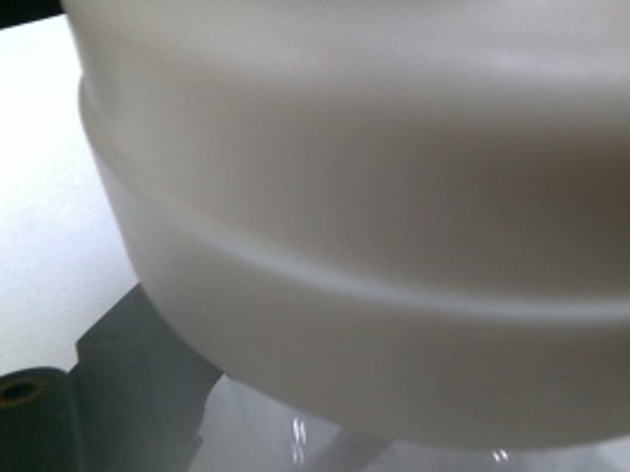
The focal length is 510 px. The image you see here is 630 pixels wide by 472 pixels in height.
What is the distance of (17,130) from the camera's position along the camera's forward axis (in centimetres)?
26.3

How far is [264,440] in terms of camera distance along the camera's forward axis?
13.0cm

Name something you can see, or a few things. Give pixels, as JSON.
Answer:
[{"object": "pale round container", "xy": [487, 219]}]

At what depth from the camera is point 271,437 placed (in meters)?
0.130

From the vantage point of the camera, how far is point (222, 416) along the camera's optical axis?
13.6cm

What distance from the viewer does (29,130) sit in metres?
0.262

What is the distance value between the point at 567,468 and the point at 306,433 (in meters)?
0.064

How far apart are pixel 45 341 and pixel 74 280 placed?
0.025 meters

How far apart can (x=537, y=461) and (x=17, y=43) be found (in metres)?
0.384

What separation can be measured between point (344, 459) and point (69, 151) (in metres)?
0.193

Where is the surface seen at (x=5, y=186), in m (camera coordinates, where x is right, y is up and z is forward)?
(-0.127, 0.020, 0.226)

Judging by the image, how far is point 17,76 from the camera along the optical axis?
0.311 metres

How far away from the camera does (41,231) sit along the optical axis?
202 mm

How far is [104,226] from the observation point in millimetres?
201

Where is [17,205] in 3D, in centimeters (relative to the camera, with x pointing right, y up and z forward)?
(-11.6, 1.2, 21.5)
